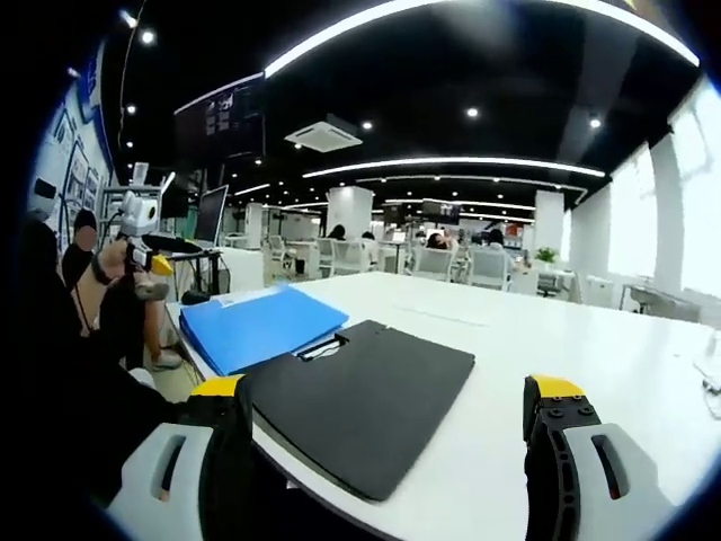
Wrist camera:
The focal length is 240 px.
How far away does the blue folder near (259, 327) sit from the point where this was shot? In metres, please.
0.41
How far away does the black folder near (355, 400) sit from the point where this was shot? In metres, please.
0.26
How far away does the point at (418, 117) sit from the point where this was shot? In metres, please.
2.99
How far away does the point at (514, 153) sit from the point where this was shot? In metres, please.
3.59
